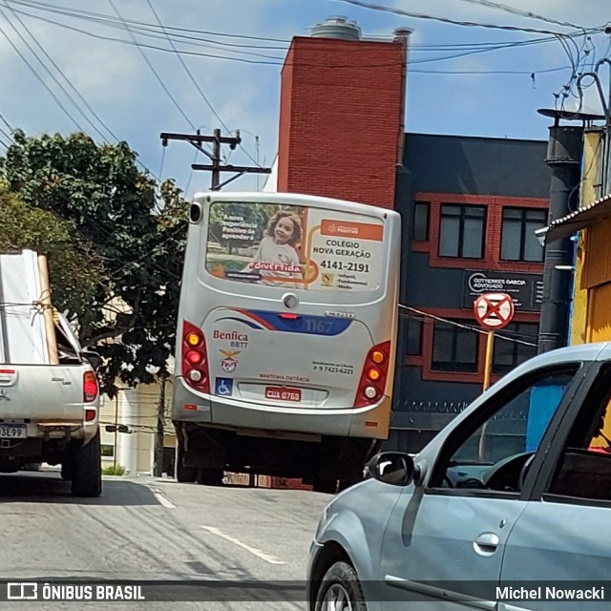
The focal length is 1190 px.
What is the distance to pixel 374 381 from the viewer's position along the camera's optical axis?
12453 millimetres

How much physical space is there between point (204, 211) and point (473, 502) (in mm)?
8006

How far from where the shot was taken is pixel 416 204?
109 feet

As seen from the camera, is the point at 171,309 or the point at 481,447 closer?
the point at 481,447

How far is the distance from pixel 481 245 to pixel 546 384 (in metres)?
29.3

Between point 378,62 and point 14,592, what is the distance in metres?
26.6

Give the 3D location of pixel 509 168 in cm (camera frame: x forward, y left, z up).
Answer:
(3372, -576, 387)

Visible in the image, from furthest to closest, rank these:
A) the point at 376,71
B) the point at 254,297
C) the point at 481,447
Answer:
the point at 376,71, the point at 254,297, the point at 481,447

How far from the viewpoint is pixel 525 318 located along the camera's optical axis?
3403 centimetres

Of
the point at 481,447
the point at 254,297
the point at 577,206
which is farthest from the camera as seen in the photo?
the point at 577,206

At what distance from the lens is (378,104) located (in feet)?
107

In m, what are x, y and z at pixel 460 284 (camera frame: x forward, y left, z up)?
(33.84, -4.40, 0.61)

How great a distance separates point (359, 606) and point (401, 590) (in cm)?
38

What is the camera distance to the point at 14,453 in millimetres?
13008

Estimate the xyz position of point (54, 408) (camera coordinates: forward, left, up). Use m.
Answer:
(12.42, 2.61, -1.07)

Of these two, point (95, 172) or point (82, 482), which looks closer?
point (82, 482)

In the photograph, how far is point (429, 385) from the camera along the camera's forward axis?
33562mm

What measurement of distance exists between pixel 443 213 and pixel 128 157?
8.99 metres

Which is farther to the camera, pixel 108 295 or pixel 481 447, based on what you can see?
pixel 108 295

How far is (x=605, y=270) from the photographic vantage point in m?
17.7

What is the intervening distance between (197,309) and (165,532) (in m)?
2.42

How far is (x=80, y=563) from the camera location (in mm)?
8992

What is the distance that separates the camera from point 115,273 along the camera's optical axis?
33.1 m
